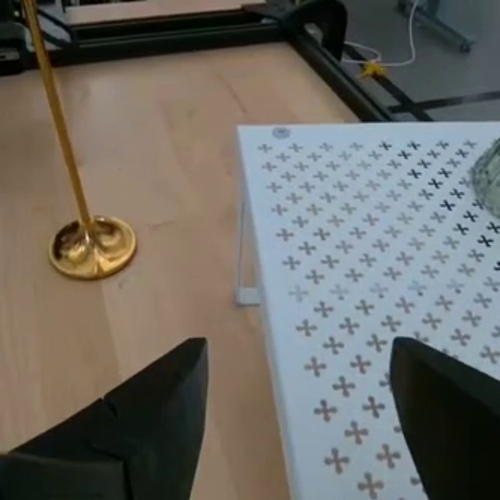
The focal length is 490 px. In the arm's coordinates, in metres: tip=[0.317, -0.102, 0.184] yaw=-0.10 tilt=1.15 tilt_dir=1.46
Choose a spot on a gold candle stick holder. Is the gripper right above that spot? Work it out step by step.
Gold candle stick holder: pixel (92, 248)
Spot straight below the gripper: (280, 460)
Offset right in the image: about -0.132 m
Offset up in the image: about 0.219 m
Image right, in the arm's axes = (cos(yaw), sin(yaw)) = (cos(-0.10), sin(-0.10)) = (0.995, -0.100)
Image up, in the arm's axes = (-sin(yaw), cos(yaw)) = (0.100, 0.995)
Move = offset right * image right + offset up * image up = -0.132 * (0.995, -0.100) + 0.219 * (0.100, 0.995) = (-0.109, 0.231) m
Goal = tip + move = (0.317, -0.102) + (-0.109, 0.231) = (0.208, 0.129) m
Distance to move = sqrt((-0.109)^2 + 0.231^2) = 0.255 m
Lined up (within 0.02 m)? 0.255 >= 0.02, so no
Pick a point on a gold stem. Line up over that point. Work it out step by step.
Gold stem: pixel (39, 42)
Spot straight below the gripper: (280, 460)
Offset right in the image: about -0.132 m
Offset up in the image: about 0.223 m
Image right, in the arm's axes = (cos(yaw), sin(yaw)) = (cos(-0.10), sin(-0.10)) = (0.995, -0.100)
Image up, in the arm's axes = (-sin(yaw), cos(yaw)) = (0.100, 0.995)
Move = offset right * image right + offset up * image up = -0.132 * (0.995, -0.100) + 0.223 * (0.100, 0.995) = (-0.109, 0.235) m
Goal = tip + move = (0.317, -0.102) + (-0.109, 0.235) = (0.208, 0.133) m
Distance to move = sqrt((-0.109)^2 + 0.235^2) = 0.259 m
Lined up to begin with (within 0.02 m)? 0.259 >= 0.02, so no
